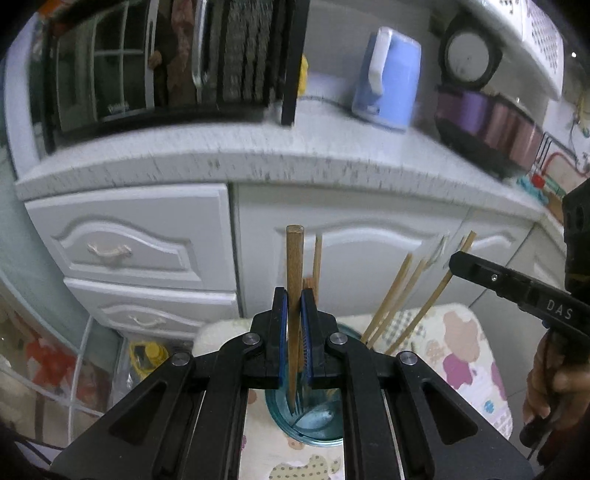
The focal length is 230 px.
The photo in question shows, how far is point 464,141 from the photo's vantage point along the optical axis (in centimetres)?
42.0

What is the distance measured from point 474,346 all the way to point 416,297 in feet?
0.775

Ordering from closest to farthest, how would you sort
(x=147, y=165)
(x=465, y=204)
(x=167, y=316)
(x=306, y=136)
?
1. (x=147, y=165)
2. (x=306, y=136)
3. (x=465, y=204)
4. (x=167, y=316)

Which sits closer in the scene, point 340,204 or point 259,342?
point 259,342

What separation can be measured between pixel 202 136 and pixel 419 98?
746mm

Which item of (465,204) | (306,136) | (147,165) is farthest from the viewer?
(465,204)

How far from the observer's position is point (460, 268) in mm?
132

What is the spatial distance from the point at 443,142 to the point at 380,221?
17.70 inches

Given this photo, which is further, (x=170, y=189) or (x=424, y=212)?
(x=424, y=212)

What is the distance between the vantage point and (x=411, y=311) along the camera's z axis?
400 mm

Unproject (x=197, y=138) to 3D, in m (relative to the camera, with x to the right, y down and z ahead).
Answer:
(-0.123, -0.133, 0.255)

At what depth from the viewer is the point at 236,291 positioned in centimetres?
42.3

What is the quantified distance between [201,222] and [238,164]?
0.098 m

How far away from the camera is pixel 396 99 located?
1.327ft

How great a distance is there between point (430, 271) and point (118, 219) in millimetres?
639

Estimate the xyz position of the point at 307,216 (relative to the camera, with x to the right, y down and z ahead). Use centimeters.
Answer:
(2.3, -3.6, 32.9)

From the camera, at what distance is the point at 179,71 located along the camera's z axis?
228 mm

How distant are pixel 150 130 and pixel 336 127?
32.1 cm

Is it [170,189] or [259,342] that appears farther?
[170,189]

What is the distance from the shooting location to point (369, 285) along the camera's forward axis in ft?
1.552

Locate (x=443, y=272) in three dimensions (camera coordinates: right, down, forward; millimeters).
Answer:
(389, 80, 485)

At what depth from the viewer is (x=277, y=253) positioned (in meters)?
0.377

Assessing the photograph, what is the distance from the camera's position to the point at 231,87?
0.863 ft
